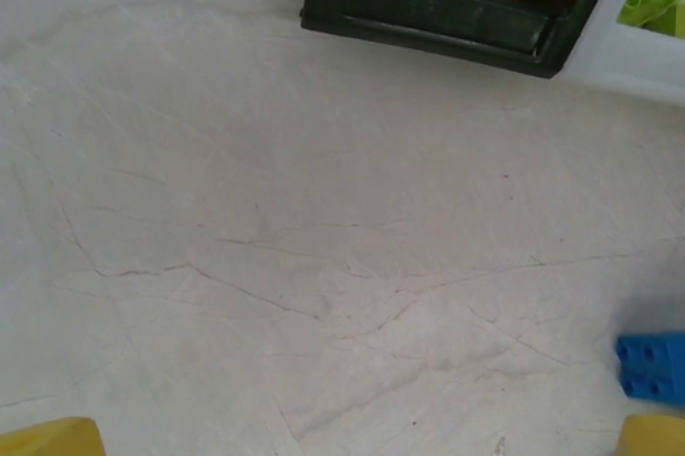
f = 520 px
[request] Moving the green brick seen at <683, 22> the greatest distance sideways to touch a side border, which border, left or right, would it touch?
[reply] left
[request] When a scanner sweeps this picture from top to bottom, does it reach the green brick seen at <683, 22> earlier than the blue lego seen at <677, 369>?
[reply] yes
[request] If the arm reached for the image centre instead of the blue lego seen at <677, 369>, which way would it need to shift to reach the blue lego seen at <677, 369>, right or left?
[reply] right
